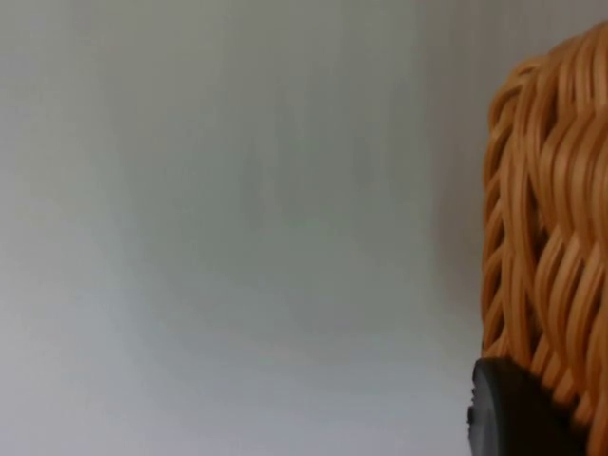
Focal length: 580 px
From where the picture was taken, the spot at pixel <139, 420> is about 0.228 m away.
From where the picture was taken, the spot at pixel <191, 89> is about 0.208 m away.
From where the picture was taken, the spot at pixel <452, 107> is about 0.242 m away.
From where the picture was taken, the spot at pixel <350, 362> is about 0.252 m away.
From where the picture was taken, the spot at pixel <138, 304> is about 0.218 m away.
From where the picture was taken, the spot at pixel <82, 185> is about 0.203 m away.
